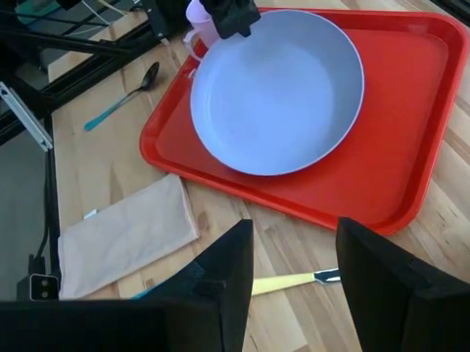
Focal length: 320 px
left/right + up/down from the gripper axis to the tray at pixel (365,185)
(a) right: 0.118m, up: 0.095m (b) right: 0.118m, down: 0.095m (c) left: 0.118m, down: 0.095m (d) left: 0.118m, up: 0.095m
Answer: (b)
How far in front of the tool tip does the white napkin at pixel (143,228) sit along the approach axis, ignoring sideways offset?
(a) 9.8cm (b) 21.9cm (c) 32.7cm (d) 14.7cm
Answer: (c)
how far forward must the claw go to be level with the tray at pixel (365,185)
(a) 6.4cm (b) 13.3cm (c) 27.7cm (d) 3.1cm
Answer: (c)
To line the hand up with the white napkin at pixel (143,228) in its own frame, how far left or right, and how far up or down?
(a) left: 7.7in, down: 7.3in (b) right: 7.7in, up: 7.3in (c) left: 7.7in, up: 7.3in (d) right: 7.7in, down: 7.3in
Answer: (a)
